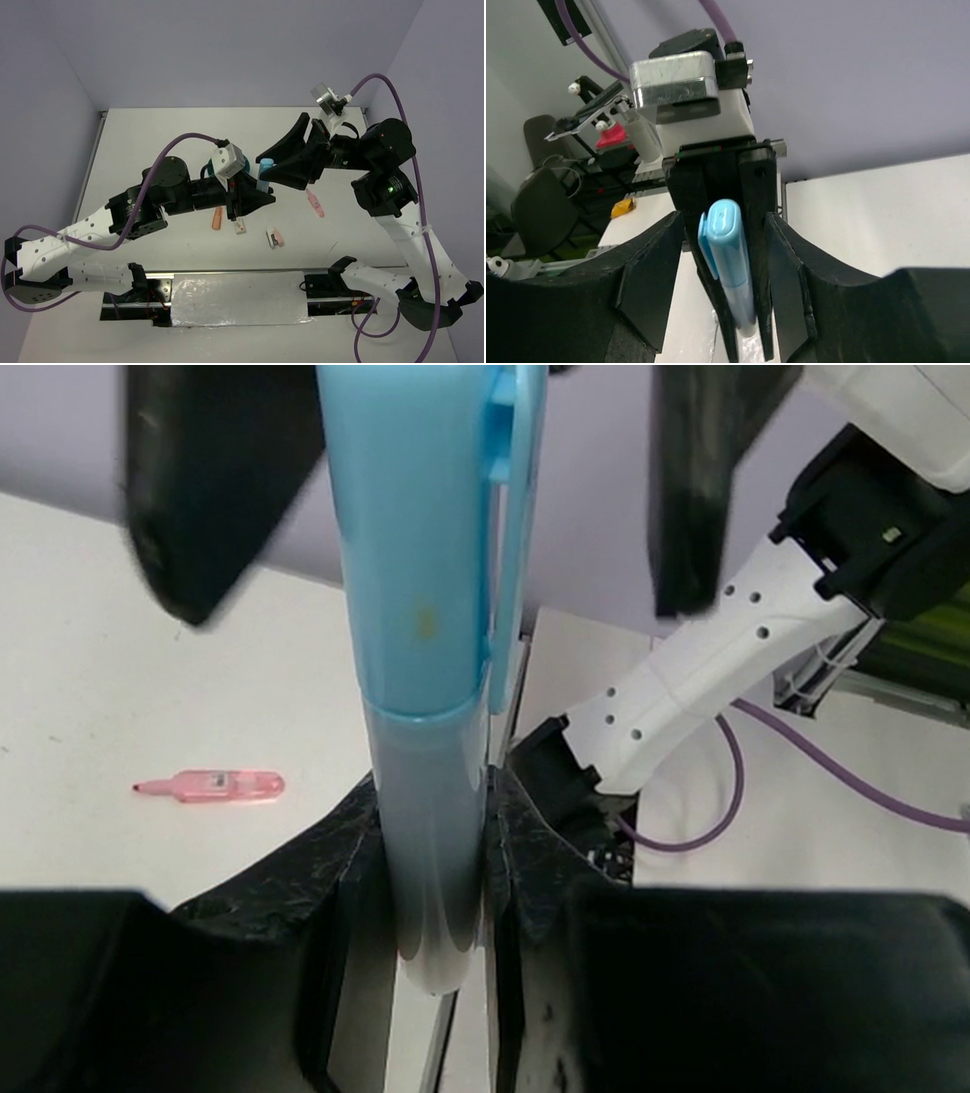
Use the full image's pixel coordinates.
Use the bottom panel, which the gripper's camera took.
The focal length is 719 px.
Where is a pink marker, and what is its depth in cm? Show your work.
Location: (210, 787)
Endpoints: (134, 787), (284, 787)
Size in pixels = 284 - 134 = 150 px
True size ≈ 12.1 cm
Distance from the camera = focal length · true size / size in pixels = 719 · 12.1 / 150 = 58.0 cm
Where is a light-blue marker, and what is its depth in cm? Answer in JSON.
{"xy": [424, 621], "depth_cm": 7.0}
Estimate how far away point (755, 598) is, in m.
0.426
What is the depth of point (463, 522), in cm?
6.4
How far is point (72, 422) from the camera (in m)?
0.738
